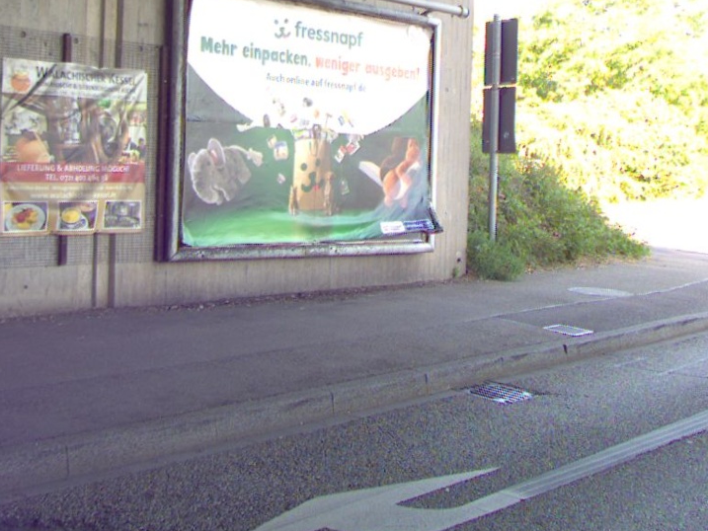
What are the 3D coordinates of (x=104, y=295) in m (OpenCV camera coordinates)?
(-2.32, 0.27, 9.01)

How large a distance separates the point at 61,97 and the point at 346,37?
11.7 ft

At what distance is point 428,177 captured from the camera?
11728 millimetres

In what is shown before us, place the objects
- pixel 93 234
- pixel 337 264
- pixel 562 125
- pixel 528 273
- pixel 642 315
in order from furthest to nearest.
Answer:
pixel 562 125
pixel 528 273
pixel 337 264
pixel 642 315
pixel 93 234

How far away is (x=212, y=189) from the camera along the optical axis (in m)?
9.60

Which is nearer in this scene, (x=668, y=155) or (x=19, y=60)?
(x=19, y=60)

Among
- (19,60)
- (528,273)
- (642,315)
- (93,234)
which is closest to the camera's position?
(19,60)

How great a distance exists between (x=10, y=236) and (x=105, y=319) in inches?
42.3

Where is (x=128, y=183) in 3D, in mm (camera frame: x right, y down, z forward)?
(-2116, -742, 9035)

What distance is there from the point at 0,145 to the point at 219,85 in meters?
2.37

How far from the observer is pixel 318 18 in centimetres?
1043

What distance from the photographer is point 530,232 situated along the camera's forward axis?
14.3 metres

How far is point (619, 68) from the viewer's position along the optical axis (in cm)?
5960

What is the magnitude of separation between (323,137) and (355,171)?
0.61m

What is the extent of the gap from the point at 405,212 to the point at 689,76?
46.9m

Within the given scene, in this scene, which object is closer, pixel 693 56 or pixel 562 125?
pixel 562 125

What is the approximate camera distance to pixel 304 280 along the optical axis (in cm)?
1073

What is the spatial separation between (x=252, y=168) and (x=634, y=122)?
42.5 m

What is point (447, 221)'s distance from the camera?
1238 centimetres

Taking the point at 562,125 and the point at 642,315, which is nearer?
the point at 642,315

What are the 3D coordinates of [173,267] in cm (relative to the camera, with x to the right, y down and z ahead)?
(-176, 3, 946)

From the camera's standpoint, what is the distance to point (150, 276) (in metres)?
9.30

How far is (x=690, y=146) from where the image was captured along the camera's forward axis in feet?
165
